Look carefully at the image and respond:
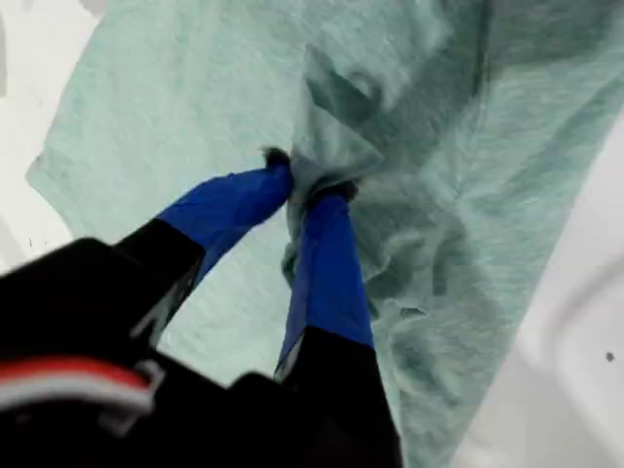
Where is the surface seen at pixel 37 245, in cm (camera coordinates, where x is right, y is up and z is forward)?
(-23.0, -0.9, 40.8)

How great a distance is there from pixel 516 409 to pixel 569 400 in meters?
0.02

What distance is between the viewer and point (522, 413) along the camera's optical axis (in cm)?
21.4

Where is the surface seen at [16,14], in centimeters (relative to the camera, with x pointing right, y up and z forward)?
(-20.7, 15.6, 34.0)

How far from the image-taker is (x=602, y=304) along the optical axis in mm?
184

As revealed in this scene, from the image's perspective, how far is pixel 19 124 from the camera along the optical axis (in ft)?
1.23

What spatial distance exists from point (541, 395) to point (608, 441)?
0.03 metres

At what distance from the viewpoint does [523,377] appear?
20.8cm

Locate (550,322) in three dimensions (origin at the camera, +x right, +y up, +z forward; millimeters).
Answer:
(98, -36, 195)

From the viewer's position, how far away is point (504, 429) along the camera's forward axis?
0.720ft

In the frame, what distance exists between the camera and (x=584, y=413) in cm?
19.9

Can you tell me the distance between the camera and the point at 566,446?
20.9cm

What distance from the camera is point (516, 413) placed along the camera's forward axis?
0.708 ft

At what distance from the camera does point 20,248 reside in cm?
42.6
